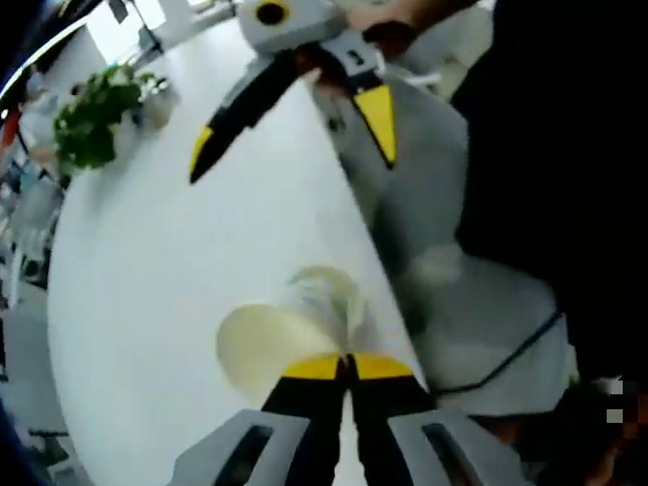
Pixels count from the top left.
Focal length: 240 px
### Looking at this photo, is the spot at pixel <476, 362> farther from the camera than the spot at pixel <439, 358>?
No

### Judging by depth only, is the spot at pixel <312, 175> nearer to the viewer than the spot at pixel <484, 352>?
No

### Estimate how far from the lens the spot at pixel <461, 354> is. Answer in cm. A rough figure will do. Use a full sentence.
The distance from the camera to the spot at pixel <461, 354> is 21 centimetres.

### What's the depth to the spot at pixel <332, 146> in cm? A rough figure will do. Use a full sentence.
The estimated depth of the spot at pixel <332, 146> from the camera is 41 centimetres.

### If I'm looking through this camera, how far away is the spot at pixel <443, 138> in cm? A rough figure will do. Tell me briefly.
The spot at pixel <443, 138> sits 23 centimetres from the camera.

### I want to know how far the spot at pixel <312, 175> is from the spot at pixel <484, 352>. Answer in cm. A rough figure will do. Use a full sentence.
Measured in 3D, the distance from the spot at pixel <312, 175> to the spot at pixel <484, 352> is 34 centimetres.

